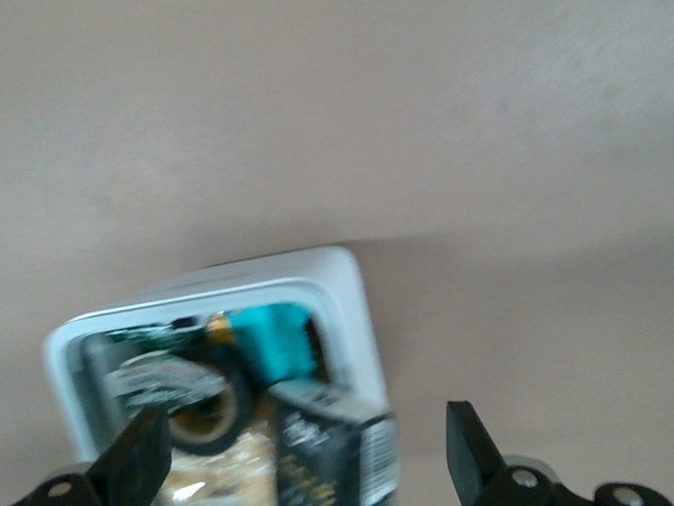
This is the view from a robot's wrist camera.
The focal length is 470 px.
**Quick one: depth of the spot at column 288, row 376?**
231 millimeters.

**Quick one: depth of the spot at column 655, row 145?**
283 millimeters.

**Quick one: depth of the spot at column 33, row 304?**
375 millimeters.

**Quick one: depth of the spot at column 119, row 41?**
323 millimeters.

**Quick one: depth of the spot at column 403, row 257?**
321 millimeters.

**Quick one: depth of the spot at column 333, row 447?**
192 millimeters.

